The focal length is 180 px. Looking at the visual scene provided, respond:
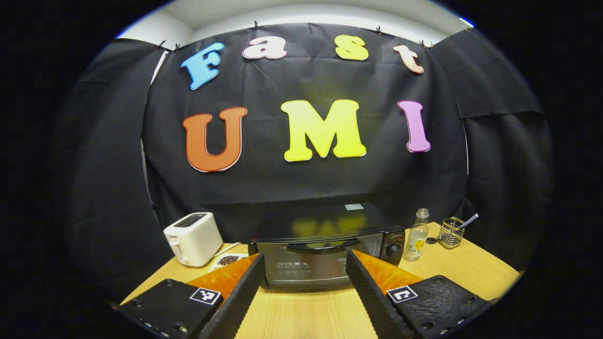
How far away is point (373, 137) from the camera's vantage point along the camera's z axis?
2.155 feet

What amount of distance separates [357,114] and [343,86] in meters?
0.17

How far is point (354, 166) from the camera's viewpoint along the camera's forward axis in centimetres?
64.9

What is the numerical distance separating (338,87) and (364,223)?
64.2 centimetres

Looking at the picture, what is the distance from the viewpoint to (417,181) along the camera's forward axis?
649mm

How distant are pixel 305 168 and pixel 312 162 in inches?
1.38

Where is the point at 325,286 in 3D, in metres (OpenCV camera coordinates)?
(0.052, 0.297, 0.299)

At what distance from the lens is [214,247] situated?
48.5 centimetres

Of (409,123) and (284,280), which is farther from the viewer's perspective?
(409,123)

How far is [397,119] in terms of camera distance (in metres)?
0.65

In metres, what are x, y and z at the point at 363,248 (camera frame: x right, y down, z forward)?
(0.118, 0.171, 0.280)

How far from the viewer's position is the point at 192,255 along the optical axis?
368mm

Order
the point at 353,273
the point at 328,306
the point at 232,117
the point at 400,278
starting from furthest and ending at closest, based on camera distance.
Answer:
the point at 232,117, the point at 328,306, the point at 353,273, the point at 400,278

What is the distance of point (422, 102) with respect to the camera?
0.64m

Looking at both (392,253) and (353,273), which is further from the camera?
(392,253)

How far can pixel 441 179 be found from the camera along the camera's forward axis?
2.097 ft

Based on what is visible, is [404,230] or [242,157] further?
[242,157]

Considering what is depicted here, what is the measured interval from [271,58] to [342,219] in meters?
0.79

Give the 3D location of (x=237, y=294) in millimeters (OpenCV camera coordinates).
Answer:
(-38, 80, 68)

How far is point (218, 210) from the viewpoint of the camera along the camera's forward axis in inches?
23.78

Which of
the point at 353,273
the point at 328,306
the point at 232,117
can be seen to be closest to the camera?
the point at 353,273

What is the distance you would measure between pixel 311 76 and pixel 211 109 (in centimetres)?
45.4

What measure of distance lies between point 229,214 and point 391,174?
0.68 m
